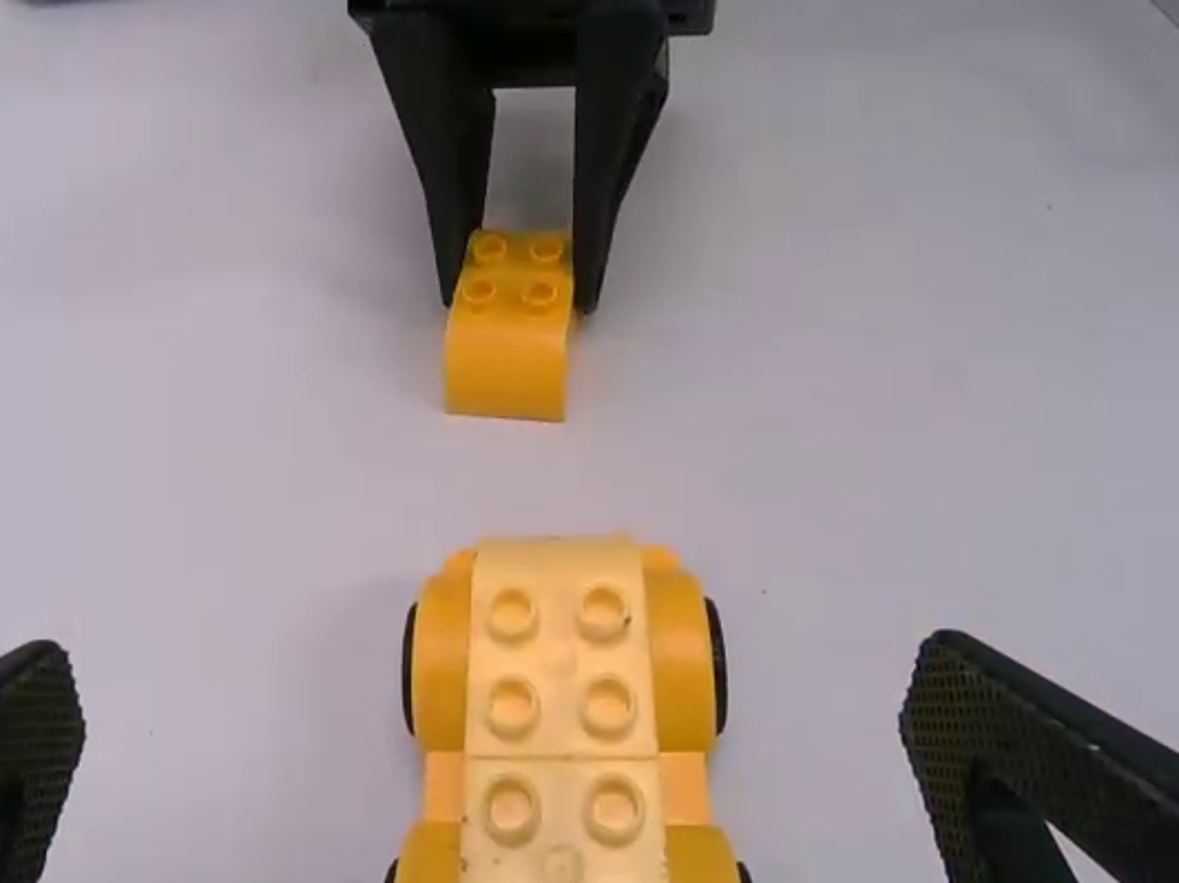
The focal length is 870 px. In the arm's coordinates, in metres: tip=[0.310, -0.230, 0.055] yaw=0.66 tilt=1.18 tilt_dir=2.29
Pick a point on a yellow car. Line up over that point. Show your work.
Yellow car: at (560, 684)
Going straight down, the gripper lands at: (545, 810)
Gap right in the picture ≈ 0.003 m
Gap up in the picture ≈ 0.019 m
Picture right, in the arm's axes = (cos(yaw), sin(yaw)) = (cos(0.66), sin(0.66)) = (0.790, 0.613)
Picture up, in the arm's axes = (-sin(yaw), cos(yaw)) = (-0.613, 0.790)
Move = gap right × picture right + gap up × picture up = 0.003 × (0.790, 0.613) + 0.019 × (-0.613, 0.790) = (-0.009, 0.017) m
New position = tip + move = (0.310, -0.230) + (-0.009, 0.017) = (0.301, -0.213) m
Distance to move = √((-0.009)² + 0.017²) = 0.019 m
Lined up already (within 0.02 m)? 0.019 < 0.02, so yes
